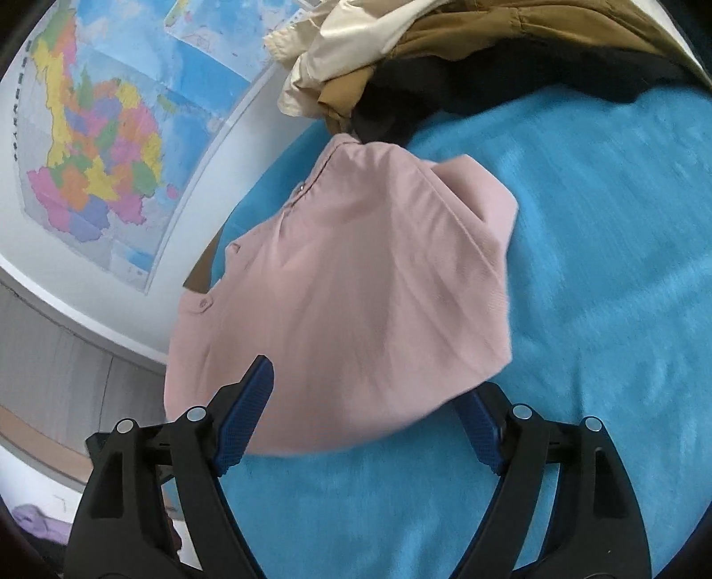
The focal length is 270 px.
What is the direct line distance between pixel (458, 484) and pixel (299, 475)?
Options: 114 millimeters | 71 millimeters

114 millimeters

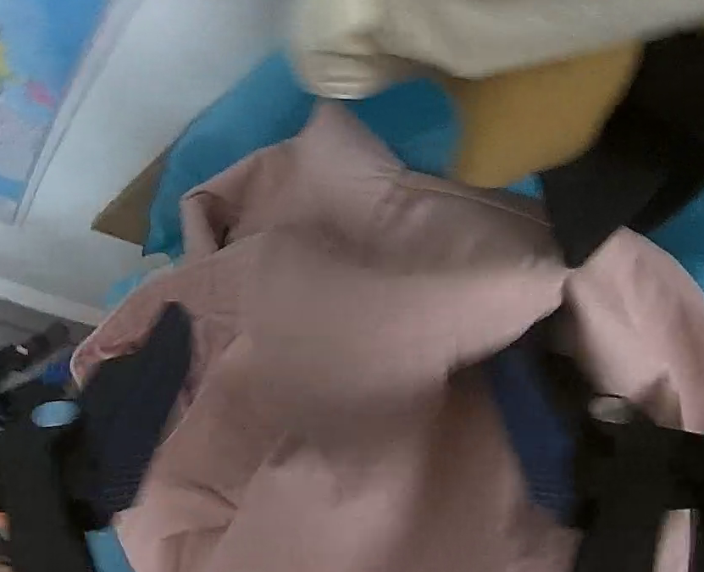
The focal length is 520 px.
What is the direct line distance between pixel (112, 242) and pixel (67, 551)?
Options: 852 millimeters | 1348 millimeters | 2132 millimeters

852 millimeters

